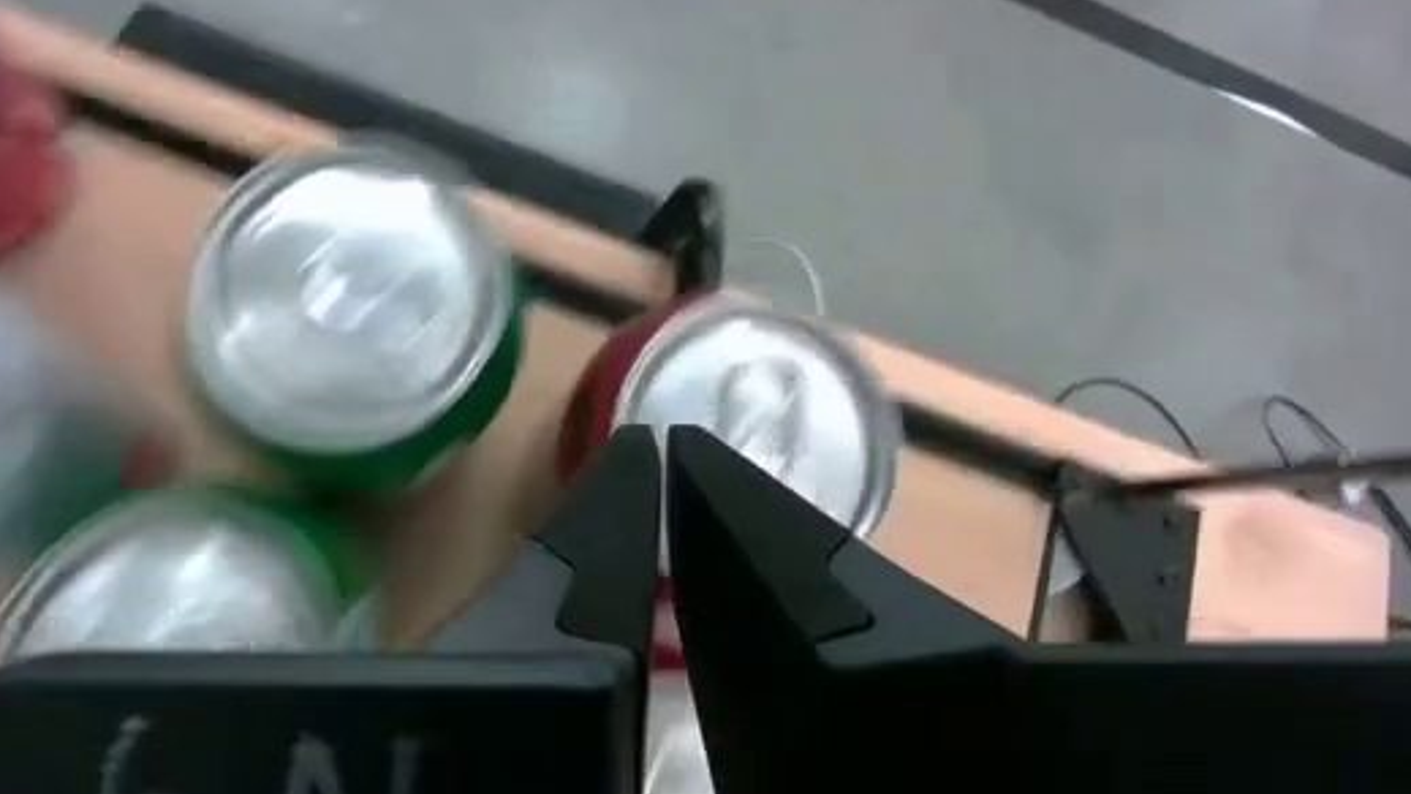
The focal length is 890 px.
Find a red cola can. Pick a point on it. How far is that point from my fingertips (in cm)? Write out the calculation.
Where the fingertips would meet: pixel (678, 475), depth ≈ 10.9 cm
Red cola can: pixel (740, 368), depth ≈ 16.0 cm
Forward = object depth - fingertip depth = 16.0 - 10.9 = 5.1 cm
Right of the fingertips ≈ 1.6 cm
Down from the fingertips ≈ -1.1 cm
Straight-line distance = sqrt(forward^2 + right^2 + down^2) = sqrt(5.1^2 + 1.6^2 + (-1.1)^2) = 5.5 cm
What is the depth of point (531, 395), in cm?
28.3
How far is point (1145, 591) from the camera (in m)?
0.325
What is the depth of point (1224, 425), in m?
1.335
